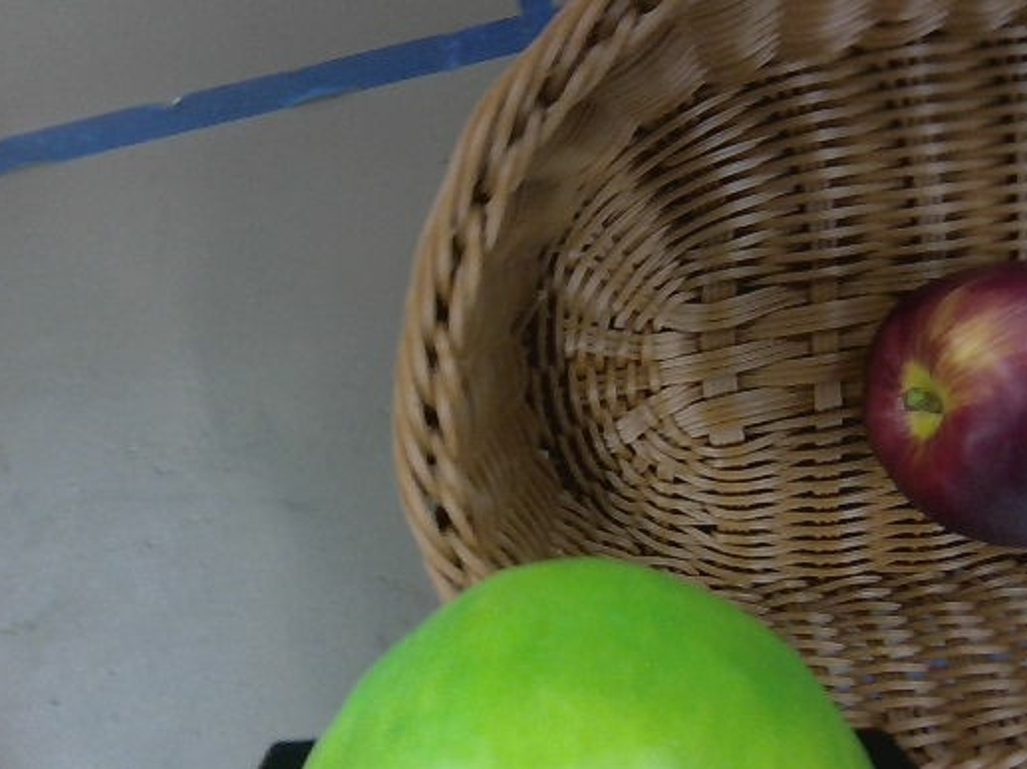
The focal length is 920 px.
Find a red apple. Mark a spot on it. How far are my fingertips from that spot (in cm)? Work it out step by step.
Where the fingertips would meet: pixel (572, 761), depth: about 16.0 cm
Red apple: pixel (1002, 374), depth: about 23.8 cm
Ahead = object depth - fingertip depth = 23.8 - 16.0 = 7.8 cm
Right of the fingertips: about 11.6 cm
Down from the fingertips: about -7.2 cm
Distance = sqrt(ahead^2 + right^2 + down^2) = sqrt(7.8^2 + 11.6^2 + (-7.2)^2) = 15.7 cm
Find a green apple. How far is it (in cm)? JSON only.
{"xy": [590, 736], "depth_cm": 10.5}
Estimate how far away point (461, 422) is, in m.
0.231
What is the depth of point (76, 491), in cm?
29.3
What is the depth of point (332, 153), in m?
0.271
